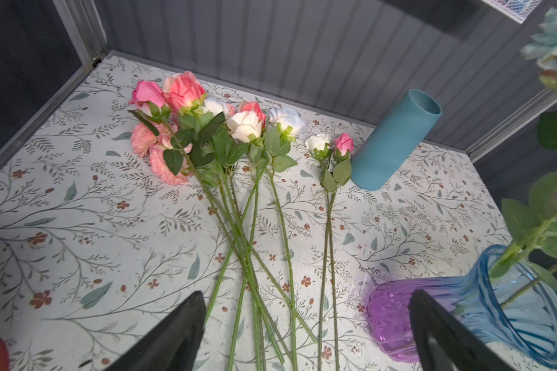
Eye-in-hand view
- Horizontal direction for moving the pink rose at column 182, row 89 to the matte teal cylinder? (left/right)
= right
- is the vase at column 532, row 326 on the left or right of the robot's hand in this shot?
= right
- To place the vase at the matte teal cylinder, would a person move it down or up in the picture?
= up
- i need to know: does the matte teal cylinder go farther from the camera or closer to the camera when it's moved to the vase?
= closer
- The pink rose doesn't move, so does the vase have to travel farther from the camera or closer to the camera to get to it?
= farther
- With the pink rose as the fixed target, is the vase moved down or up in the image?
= up
